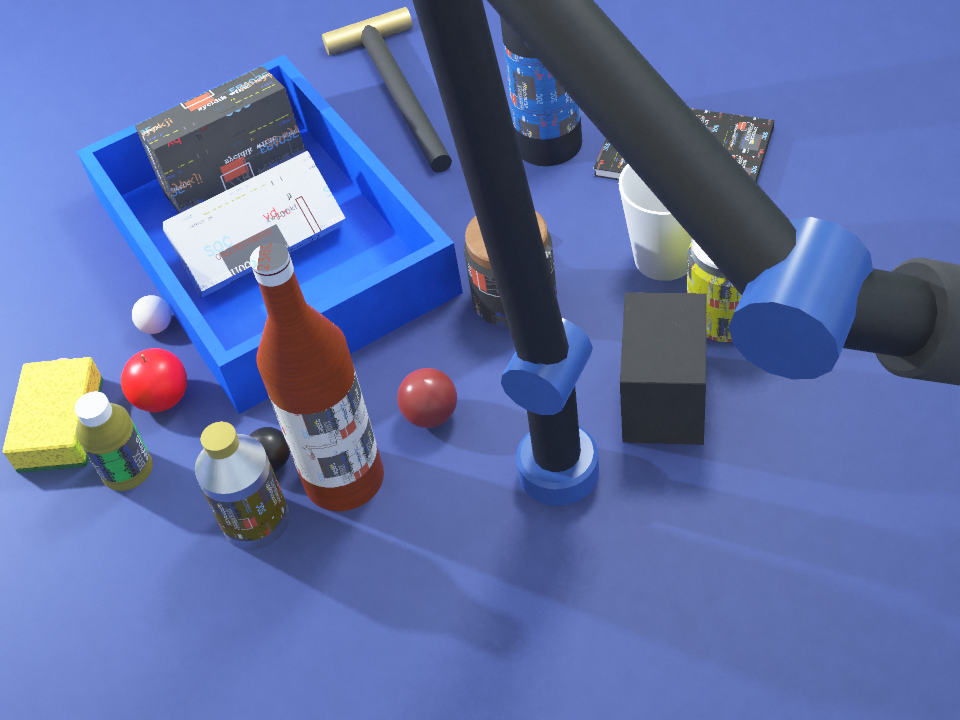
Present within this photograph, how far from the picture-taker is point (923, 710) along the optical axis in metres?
1.041

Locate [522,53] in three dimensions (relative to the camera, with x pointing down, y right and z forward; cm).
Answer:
(-31.4, 4.4, 136.0)

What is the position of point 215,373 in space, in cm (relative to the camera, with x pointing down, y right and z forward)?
(1.3, -26.1, 131.0)

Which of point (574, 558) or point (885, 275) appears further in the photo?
point (574, 558)

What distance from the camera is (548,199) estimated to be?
1443 mm

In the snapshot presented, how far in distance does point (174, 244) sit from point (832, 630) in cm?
75.1

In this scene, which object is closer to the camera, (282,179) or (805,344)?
(805,344)

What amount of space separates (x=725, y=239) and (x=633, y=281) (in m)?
0.688

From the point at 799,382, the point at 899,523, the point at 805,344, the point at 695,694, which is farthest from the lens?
the point at 799,382

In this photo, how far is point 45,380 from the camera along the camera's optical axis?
1309 millimetres

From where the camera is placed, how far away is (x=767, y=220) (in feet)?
2.179

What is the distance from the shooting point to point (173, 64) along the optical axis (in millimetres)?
1666

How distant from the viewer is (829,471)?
118.8cm

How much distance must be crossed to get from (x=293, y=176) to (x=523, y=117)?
10.04 inches

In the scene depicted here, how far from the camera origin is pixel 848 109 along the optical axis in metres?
1.480

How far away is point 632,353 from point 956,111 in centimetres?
54.9

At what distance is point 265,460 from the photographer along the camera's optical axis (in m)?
1.148
